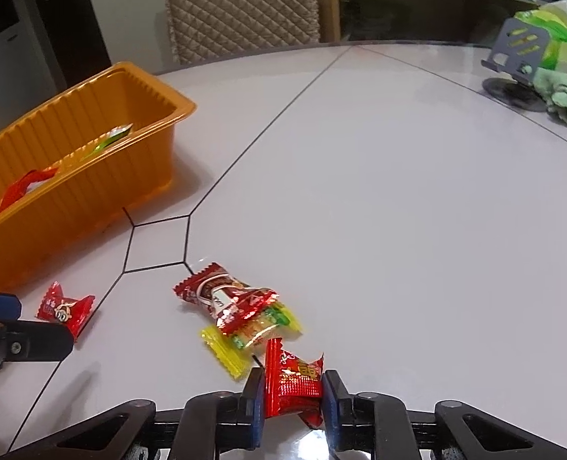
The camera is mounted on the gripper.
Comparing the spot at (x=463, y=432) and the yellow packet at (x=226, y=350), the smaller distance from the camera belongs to the spot at (x=463, y=432).
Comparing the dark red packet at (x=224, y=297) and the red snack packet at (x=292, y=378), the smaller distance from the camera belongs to the red snack packet.
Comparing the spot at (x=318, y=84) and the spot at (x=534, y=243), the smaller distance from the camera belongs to the spot at (x=534, y=243).
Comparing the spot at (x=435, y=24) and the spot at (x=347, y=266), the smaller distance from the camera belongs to the spot at (x=347, y=266).
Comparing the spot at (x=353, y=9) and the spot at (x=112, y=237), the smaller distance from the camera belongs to the spot at (x=112, y=237).
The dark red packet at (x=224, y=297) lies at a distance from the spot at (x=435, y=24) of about 139.1 cm.
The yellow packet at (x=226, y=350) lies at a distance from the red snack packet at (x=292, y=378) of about 6.1 cm.
